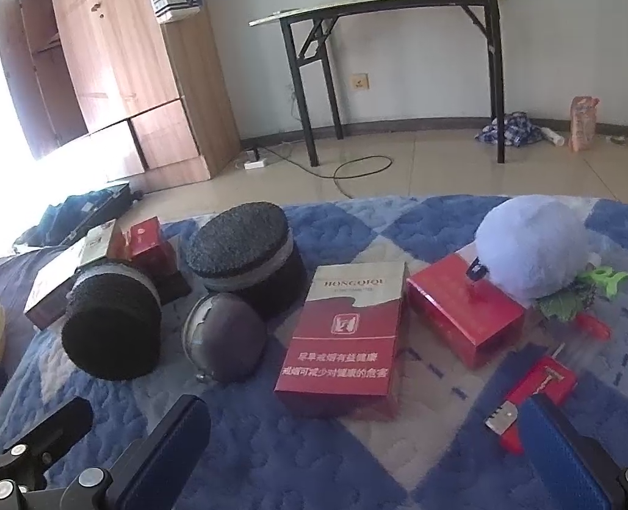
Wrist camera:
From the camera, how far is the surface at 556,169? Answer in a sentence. Along the camera's viewing axis, the surface at 556,169 is 136.8 centimetres out.
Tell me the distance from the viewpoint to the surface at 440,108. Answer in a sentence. The camera depth at the surface at 440,108 is 180.3 centimetres.
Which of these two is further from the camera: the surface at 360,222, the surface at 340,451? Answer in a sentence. Comparing how far the surface at 360,222 and the surface at 340,451 are from the camera, the farther is the surface at 360,222.
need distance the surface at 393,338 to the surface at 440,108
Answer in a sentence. distance from the surface at 393,338 to the surface at 440,108 is roughly 190.6 centimetres
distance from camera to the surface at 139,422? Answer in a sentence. The surface at 139,422 has a depth from the camera of 22.0 centimetres.
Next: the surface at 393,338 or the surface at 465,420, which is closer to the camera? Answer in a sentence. Between the surface at 393,338 and the surface at 465,420, the one more in the foreground is the surface at 465,420.
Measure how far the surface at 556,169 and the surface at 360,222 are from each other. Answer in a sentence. The vector from the surface at 556,169 to the surface at 360,222 has a length of 149.4 centimetres.
